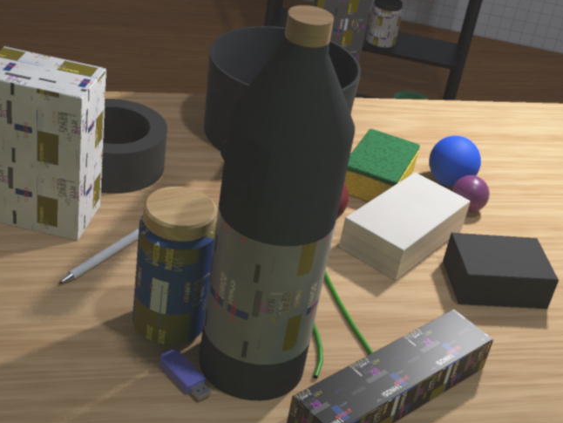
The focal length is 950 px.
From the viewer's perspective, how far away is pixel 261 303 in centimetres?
70.2

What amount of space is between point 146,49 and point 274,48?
175.0 centimetres

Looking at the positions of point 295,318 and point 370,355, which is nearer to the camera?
point 295,318

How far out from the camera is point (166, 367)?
30.11 inches

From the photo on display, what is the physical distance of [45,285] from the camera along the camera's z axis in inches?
32.91

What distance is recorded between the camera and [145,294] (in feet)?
2.519

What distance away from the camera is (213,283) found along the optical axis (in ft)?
2.375

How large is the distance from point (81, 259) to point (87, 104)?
0.145 meters

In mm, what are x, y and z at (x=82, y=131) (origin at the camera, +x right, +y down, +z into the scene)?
(-174, -70, 830)

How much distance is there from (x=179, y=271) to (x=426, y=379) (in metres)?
0.214

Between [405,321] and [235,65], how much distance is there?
0.414 meters

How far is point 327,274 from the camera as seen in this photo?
35.42 inches

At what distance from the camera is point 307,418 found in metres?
0.715

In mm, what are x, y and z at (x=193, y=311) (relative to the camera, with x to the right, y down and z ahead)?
(-71, 82, 778)

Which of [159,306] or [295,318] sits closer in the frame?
[295,318]

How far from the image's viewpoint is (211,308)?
0.737 m
